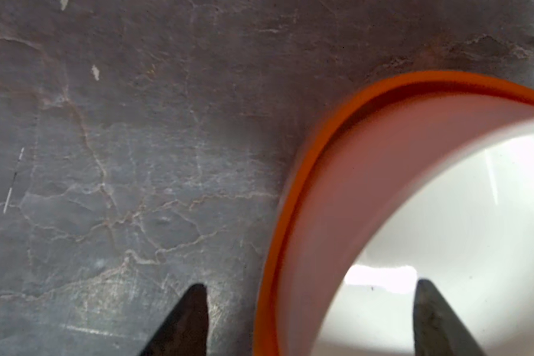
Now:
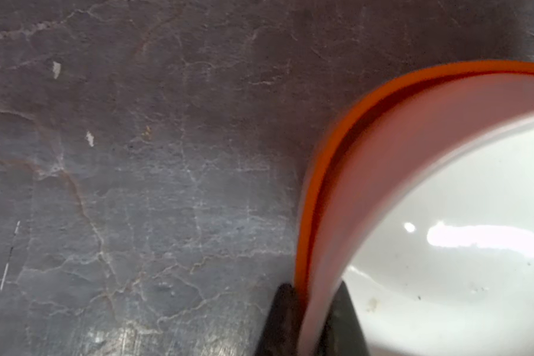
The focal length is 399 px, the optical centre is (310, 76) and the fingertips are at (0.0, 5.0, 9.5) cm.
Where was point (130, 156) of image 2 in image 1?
[135, 92]
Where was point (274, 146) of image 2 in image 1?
[278, 94]
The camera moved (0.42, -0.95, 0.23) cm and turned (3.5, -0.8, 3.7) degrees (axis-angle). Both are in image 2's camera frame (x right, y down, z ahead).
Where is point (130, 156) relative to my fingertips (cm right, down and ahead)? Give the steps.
Match in image 1: (135, 92)
Lens distortion: small, but non-square pixels can throw off triangulation
Estimated depth ~ 16.1 cm
Right of the camera ~ -7.3 cm
Down from the camera ~ 3.0 cm
Offset = (right, down, depth) - fingertips = (-7.3, 3.0, 16.1) - (0.0, 5.0, 9.5) = (-7.3, -2.0, 6.6) cm
Would the fingertips close on that exact spot? no
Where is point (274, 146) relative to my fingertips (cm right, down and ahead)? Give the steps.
Match in image 1: (278, 94)
Lens distortion: small, but non-square pixels can throw off triangulation
Estimated depth ~ 16.9 cm
Right of the camera ~ -1.5 cm
Down from the camera ~ 2.8 cm
Offset = (right, down, depth) - fingertips = (-1.5, 2.8, 16.9) - (0.0, 5.0, 9.5) = (-1.5, -2.2, 7.4) cm
Would the fingertips close on that exact spot? no
